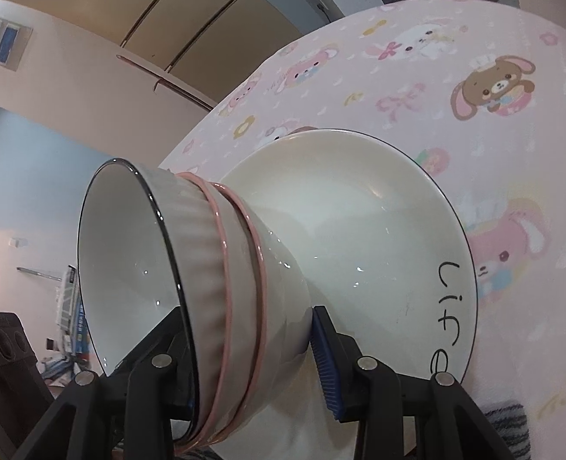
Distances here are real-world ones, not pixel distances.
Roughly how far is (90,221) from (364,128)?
0.652 ft

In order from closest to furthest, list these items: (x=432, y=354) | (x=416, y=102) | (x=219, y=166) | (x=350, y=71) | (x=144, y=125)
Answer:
(x=432, y=354)
(x=416, y=102)
(x=350, y=71)
(x=219, y=166)
(x=144, y=125)

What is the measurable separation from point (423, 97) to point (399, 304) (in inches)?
6.09

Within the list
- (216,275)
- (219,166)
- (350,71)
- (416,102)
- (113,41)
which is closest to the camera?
(216,275)

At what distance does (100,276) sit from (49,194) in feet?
10.220

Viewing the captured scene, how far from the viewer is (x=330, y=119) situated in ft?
0.722

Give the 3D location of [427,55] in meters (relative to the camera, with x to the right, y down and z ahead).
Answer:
(0.129, -0.153, 0.172)

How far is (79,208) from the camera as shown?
2324 millimetres

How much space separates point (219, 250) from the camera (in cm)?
7.6

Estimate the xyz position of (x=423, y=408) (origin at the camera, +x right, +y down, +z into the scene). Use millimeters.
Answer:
(46, 56, 62)

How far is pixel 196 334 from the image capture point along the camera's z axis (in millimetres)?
62

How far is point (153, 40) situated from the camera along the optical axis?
0.788 metres

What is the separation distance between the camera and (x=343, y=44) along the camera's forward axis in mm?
244

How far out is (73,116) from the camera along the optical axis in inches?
49.71

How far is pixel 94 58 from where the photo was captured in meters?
1.026

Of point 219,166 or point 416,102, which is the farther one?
point 219,166

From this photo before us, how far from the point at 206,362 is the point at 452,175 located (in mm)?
164

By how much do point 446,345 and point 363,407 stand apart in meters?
0.053

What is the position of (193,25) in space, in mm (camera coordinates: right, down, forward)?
(-335, -827, 795)

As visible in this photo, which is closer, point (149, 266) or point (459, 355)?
point (459, 355)

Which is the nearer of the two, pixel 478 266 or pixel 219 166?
pixel 478 266

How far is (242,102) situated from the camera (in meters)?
0.330

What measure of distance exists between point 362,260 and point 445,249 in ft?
0.157
